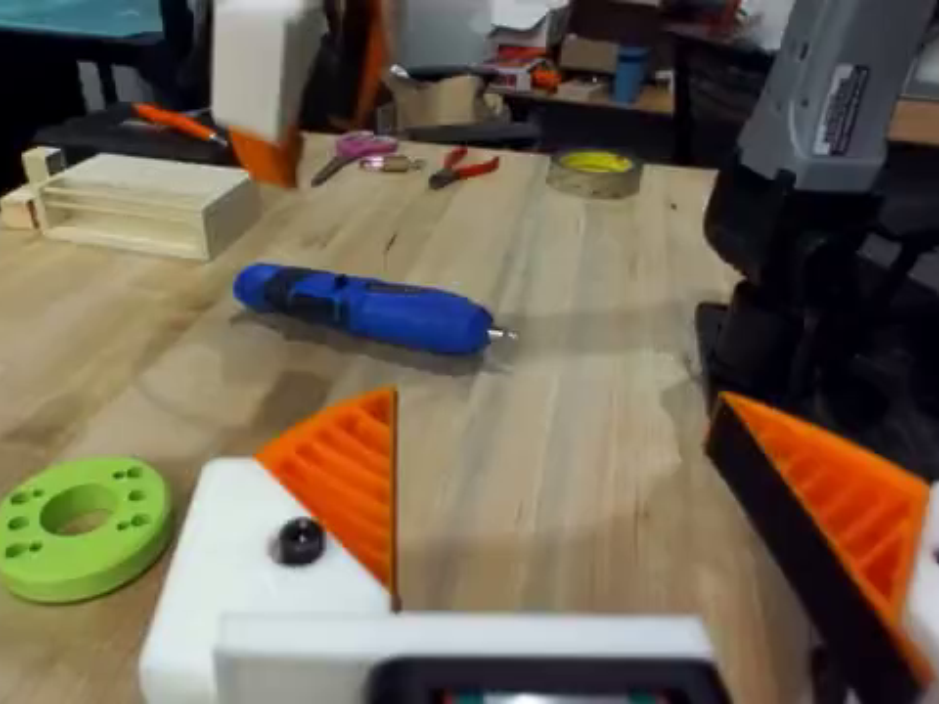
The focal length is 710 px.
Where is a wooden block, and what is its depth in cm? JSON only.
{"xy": [137, 202], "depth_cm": 66.1}
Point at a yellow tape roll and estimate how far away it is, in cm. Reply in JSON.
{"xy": [595, 173], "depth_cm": 79.4}
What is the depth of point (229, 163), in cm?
75.8
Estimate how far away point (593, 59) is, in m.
2.005
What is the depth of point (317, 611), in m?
0.120
